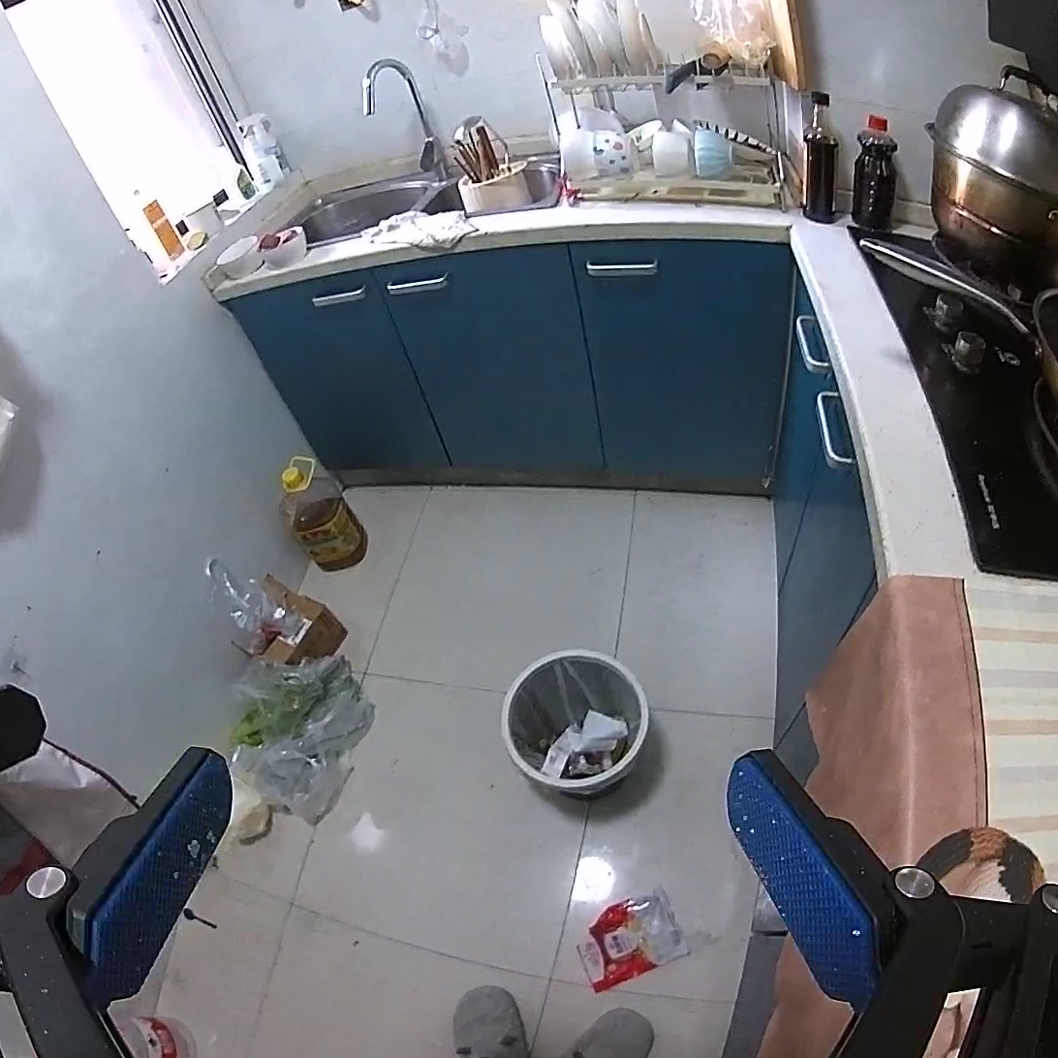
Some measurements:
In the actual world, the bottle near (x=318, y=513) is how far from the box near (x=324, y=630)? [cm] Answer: roughly 30.9 centimetres
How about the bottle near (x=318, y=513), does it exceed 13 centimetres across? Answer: yes
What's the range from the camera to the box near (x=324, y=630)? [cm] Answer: roughly 146.8 centimetres
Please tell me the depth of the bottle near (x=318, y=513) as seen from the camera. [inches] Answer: roughly 59.9 inches
